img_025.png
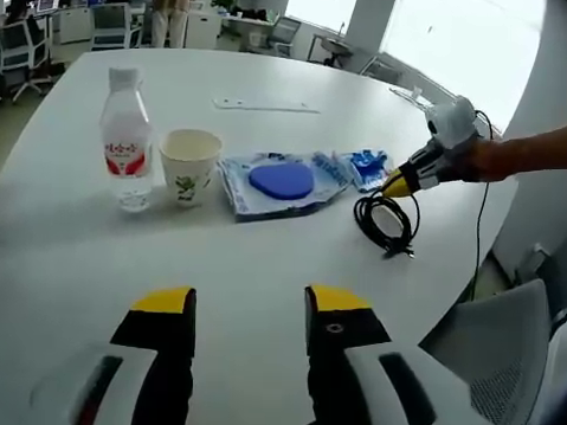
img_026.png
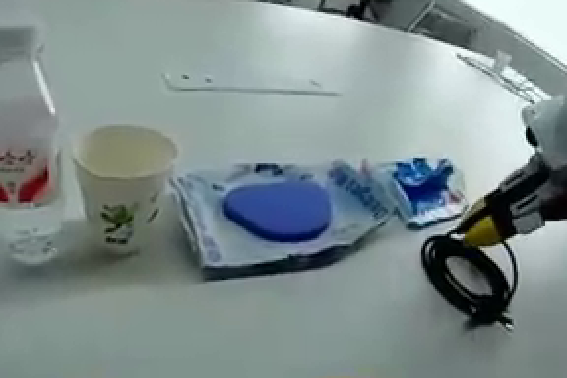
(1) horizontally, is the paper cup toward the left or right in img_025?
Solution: Left
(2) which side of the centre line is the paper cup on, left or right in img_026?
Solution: Left
